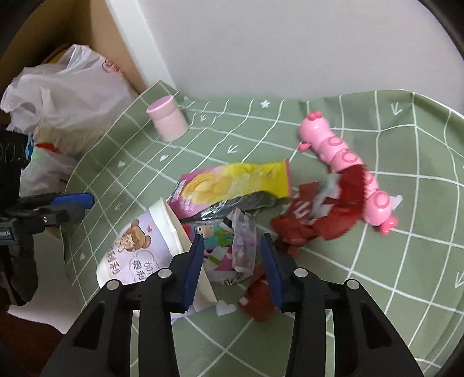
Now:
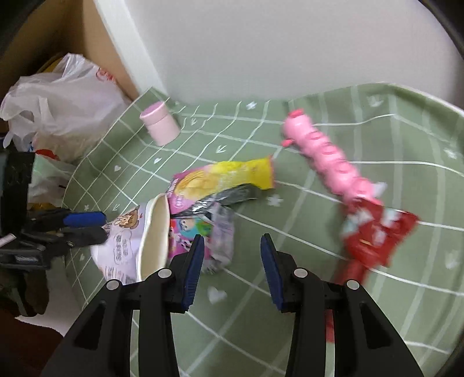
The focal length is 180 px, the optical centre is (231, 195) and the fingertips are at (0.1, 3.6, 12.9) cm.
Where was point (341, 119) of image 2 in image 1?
[359, 125]
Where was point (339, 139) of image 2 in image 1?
[357, 146]
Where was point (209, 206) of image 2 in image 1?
[219, 212]
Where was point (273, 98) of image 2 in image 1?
[288, 98]
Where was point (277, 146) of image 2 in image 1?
[292, 149]
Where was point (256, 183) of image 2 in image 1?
[272, 190]
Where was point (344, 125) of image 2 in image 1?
[363, 131]
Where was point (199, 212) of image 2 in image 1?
[209, 218]
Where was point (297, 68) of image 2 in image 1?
[316, 68]
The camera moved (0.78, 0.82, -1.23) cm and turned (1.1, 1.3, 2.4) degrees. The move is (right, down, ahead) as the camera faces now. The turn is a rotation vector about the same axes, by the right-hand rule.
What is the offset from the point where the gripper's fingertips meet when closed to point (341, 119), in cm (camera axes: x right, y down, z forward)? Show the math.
In image 1: (359, 125)
Lens distortion: too large to triangulate
Depth ≈ 16.8 cm
Right of the camera ≈ 12.8 cm
Down from the camera ≈ -8.8 cm
From the fingertips = (right, down, depth) - fingertips = (12.8, -8.8, 16.8) - (0.1, 3.6, 12.9) = (12.7, -12.4, 3.9) cm
Is that point where the fingertips would close? no
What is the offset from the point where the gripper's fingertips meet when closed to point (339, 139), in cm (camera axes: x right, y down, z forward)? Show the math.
In image 1: (357, 146)
Lens distortion: too large to triangulate
Depth ≈ 16.8 cm
Right of the camera ≈ 12.1 cm
Down from the camera ≈ -6.2 cm
From the fingertips = (right, down, depth) - fingertips = (12.1, -6.2, 16.8) - (0.1, 3.6, 12.9) = (12.0, -9.8, 3.9) cm
Is that point where the fingertips would close? no
